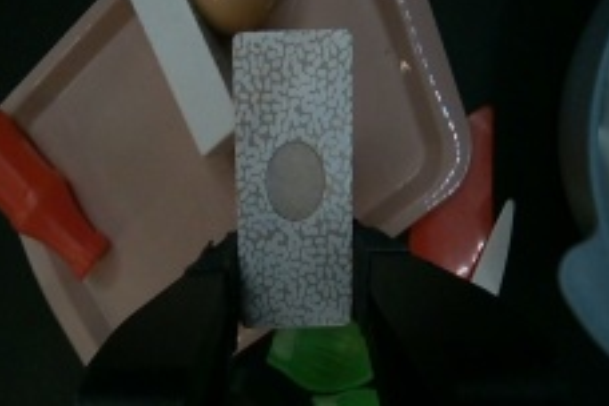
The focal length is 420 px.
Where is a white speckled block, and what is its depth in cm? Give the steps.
Pixel: (292, 89)
Edge pixels: (236, 178), (351, 178)
Size in the image = 351 - 236 = 115 px
True size ≈ 3.3 cm
Depth = focal length * true size / size in the image = 420 * 3.3 / 115 = 12.1 cm
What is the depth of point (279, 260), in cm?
12.5
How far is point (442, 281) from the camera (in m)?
0.097
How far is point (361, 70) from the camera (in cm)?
18.0
